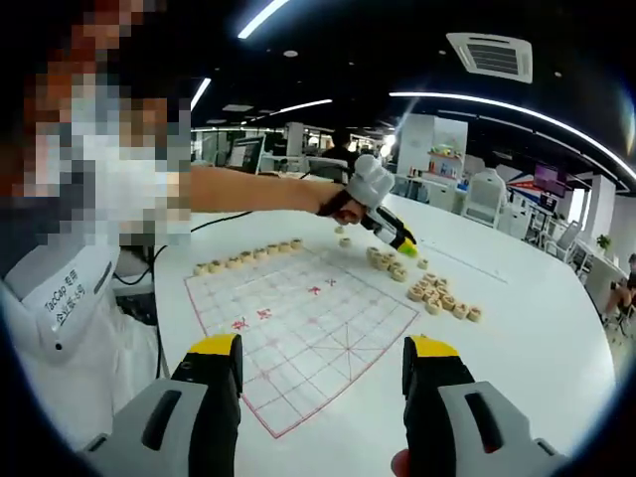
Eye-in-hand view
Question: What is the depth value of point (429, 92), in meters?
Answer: 2.998 m.

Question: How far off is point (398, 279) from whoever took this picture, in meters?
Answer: 0.349 m.

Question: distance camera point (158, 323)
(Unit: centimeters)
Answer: 20.0 cm.

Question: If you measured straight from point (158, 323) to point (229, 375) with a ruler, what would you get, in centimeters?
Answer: 23.3 cm.

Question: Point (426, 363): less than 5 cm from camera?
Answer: No.

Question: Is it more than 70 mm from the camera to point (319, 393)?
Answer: Yes.

